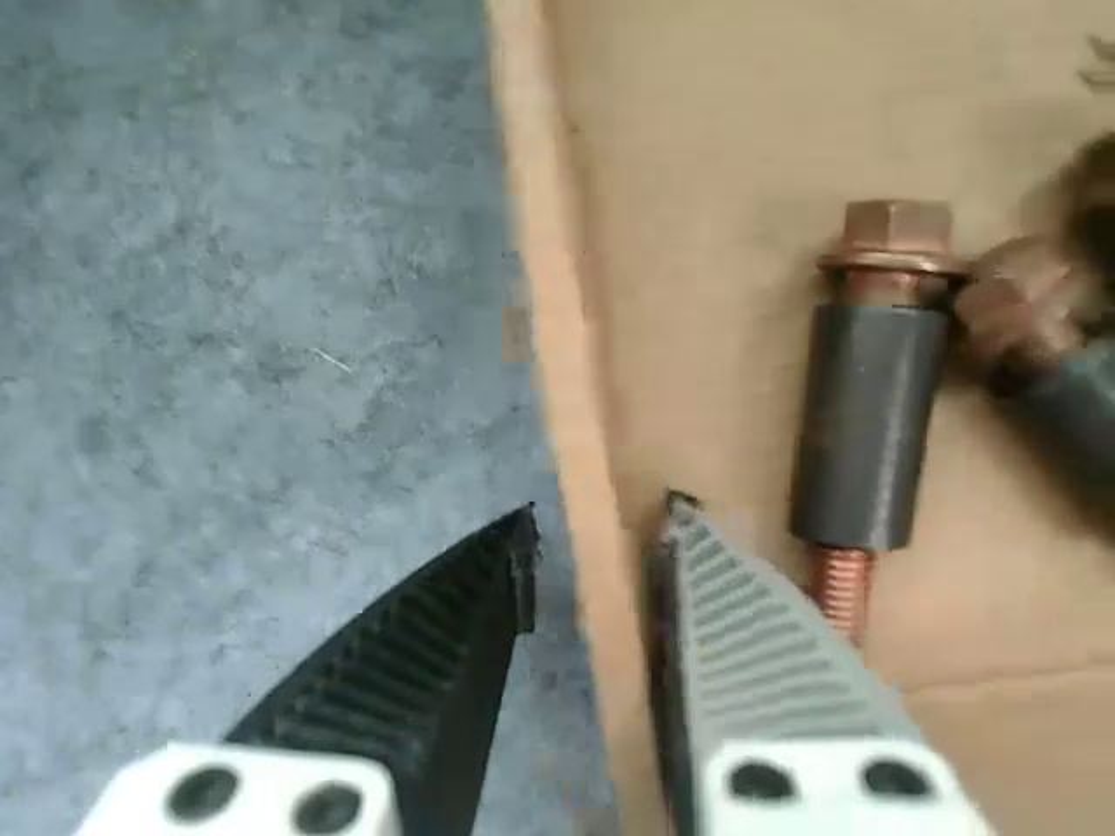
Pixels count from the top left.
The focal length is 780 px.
If this photo were printed and then turned round through a half circle, which side would the dark grey cylindrical sleeve seen at (877, 357) be on, right or left?
Options: left | right
left

Facing the same way as the lens, would the dark grey cylindrical sleeve seen at (877, 357) be off to your left or right?
Options: right | left
right

